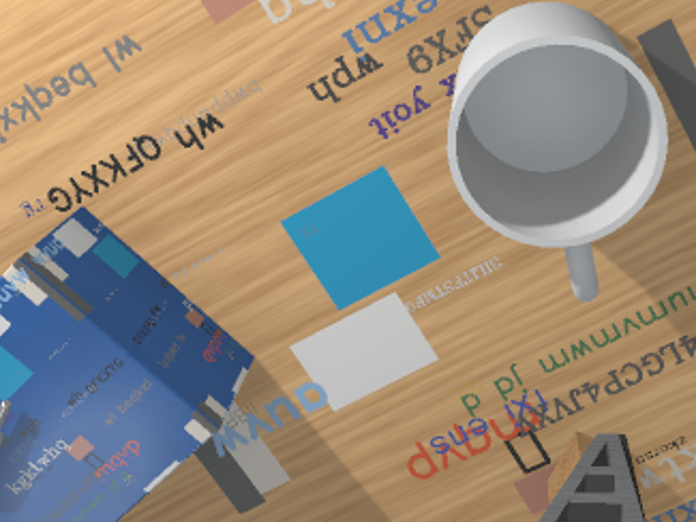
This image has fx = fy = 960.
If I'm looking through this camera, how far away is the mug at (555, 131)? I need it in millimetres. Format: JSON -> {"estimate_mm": 397}
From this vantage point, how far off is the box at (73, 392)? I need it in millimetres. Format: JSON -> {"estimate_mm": 408}
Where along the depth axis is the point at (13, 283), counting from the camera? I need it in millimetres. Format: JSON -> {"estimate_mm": 392}
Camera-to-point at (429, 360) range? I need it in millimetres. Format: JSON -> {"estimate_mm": 452}
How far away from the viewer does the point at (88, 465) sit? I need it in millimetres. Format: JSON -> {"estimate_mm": 420}
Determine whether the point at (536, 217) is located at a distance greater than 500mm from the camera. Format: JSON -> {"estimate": false}
